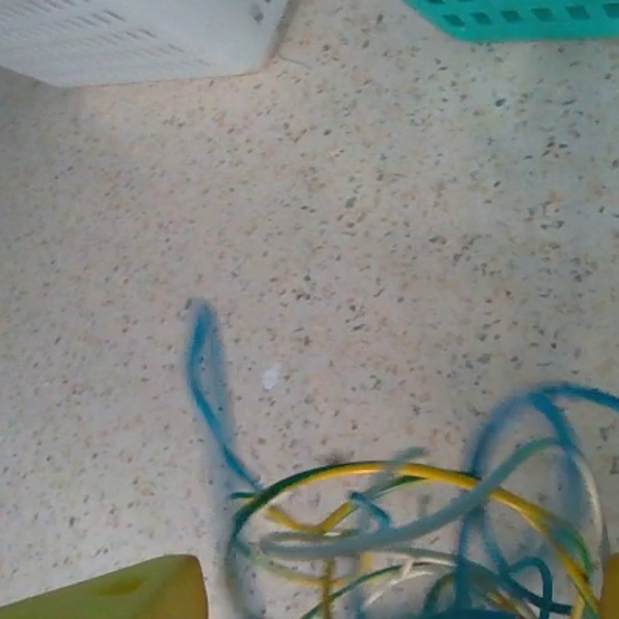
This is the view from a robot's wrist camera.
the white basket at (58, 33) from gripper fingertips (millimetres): 286
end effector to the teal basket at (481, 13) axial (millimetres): 146
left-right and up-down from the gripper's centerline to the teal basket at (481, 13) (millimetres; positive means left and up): (-25, 86)
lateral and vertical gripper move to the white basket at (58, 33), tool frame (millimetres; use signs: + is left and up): (148, 85)
